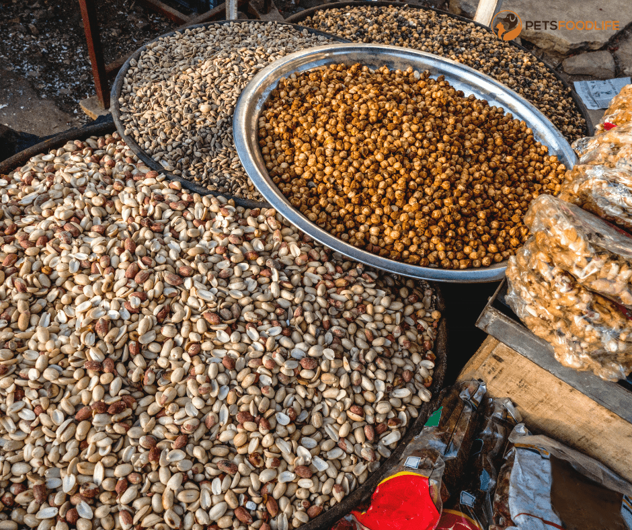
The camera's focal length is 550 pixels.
Depth comparison between the stone seen at (591, 64) and the pile of brown seeds seen at (404, 164): which is farther? The stone.
How far does the pile of brown seeds seen at (404, 164) extend at its longest? About 12.8 in.
